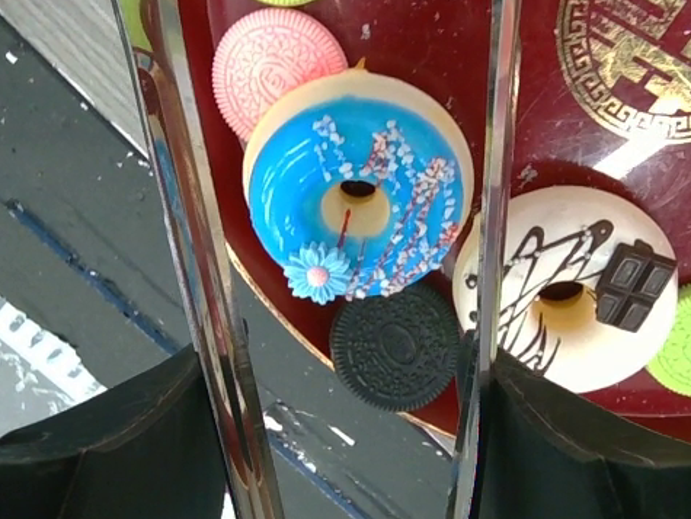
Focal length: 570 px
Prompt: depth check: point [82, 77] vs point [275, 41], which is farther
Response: point [82, 77]

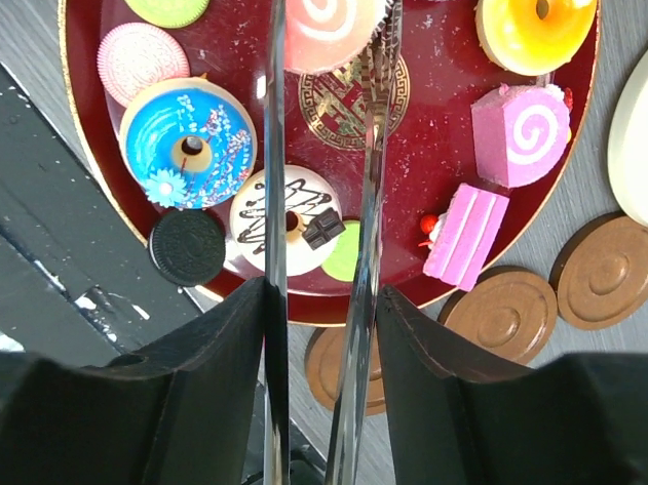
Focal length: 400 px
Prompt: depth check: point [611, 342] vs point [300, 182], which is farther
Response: point [611, 342]

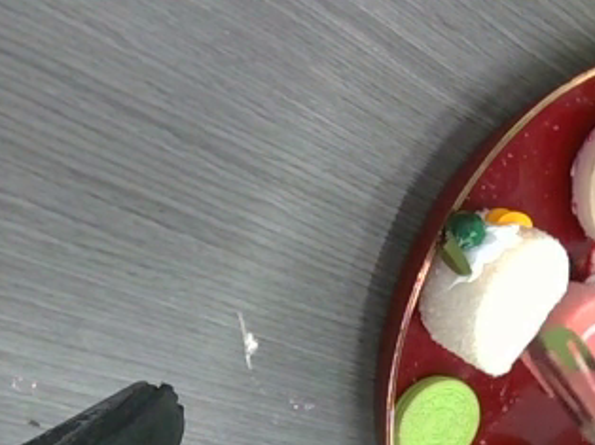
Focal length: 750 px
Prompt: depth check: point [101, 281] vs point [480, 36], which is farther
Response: point [480, 36]

